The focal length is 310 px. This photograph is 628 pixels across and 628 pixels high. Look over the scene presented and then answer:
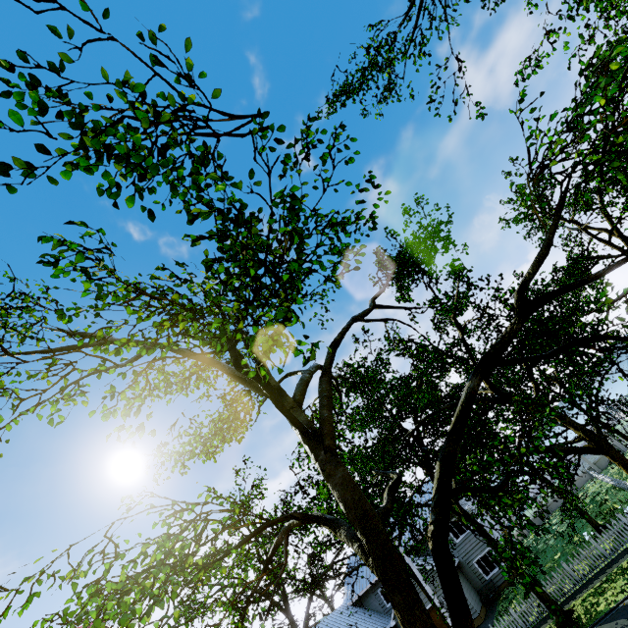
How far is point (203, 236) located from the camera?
309cm

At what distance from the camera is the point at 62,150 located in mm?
3027

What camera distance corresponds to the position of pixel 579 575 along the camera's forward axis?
57.3 ft

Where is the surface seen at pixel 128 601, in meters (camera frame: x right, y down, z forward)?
(-2.10, 3.24, 3.55)

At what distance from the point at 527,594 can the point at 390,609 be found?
103ft

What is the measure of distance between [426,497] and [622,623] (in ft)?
71.2

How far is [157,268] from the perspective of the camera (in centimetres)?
402

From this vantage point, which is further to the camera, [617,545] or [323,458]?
[617,545]

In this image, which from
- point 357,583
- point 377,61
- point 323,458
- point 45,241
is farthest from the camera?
point 357,583

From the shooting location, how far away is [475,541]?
89.4ft

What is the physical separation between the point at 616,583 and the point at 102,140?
24459 millimetres

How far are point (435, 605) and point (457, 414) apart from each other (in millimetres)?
25729

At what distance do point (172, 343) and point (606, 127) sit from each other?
6.51 meters

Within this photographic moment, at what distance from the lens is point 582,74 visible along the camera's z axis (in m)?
3.74

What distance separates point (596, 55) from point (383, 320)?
5.67 m

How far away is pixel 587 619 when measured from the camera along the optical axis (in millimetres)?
14055

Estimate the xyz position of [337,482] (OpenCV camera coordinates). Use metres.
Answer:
(0.33, 2.38, 4.44)

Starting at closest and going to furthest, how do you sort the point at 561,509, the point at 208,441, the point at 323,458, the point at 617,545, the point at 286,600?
the point at 323,458
the point at 208,441
the point at 561,509
the point at 617,545
the point at 286,600

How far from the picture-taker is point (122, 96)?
7.18ft

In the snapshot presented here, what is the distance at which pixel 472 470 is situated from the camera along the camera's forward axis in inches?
229

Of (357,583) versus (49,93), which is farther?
(357,583)

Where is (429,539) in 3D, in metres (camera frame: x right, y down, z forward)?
(1.39, 2.72, 3.79)

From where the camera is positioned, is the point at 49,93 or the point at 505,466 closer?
the point at 49,93
